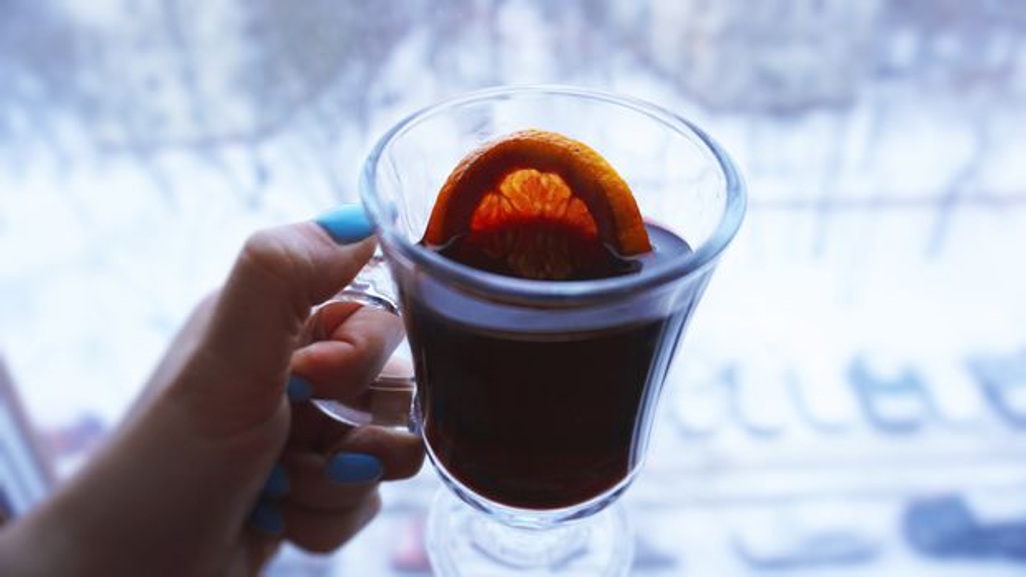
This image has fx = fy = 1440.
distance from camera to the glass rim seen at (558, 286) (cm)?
28.8
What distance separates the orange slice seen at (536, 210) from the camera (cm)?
31.6
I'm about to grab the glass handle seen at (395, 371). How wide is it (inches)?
1.0
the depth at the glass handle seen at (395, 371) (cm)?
36.6
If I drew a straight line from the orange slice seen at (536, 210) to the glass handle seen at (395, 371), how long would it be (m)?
0.073
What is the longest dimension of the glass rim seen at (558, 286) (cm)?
7.7
